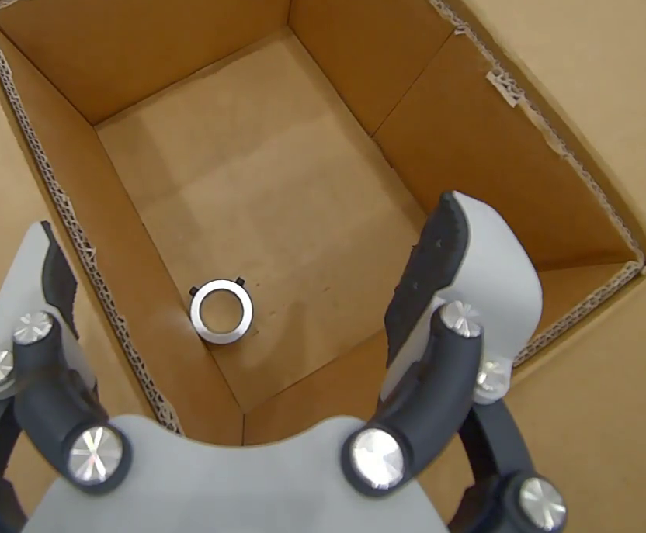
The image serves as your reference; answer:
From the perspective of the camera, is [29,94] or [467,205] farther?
[29,94]

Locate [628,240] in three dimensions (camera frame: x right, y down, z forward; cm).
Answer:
(14.4, -1.2, 19.6)

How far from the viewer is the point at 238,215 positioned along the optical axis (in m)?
0.313

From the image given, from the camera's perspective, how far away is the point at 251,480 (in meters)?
0.059

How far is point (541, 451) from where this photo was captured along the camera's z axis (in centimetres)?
15.8

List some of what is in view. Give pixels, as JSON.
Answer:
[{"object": "metal ring", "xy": [222, 311]}]

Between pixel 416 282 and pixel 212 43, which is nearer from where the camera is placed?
pixel 416 282

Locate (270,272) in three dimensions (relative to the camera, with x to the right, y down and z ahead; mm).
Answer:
(-47, 6, 314)

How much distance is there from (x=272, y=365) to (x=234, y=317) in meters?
0.048

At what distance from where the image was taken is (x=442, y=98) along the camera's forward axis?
0.237 m

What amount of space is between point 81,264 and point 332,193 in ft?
0.721

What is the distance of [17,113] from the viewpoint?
0.495ft

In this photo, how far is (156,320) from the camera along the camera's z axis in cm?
20.5

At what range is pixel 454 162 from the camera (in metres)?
0.267

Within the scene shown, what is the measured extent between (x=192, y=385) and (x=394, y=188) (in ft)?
0.758

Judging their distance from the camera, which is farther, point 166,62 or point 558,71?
point 166,62

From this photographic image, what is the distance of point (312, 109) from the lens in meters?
0.331

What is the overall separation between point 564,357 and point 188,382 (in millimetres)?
179
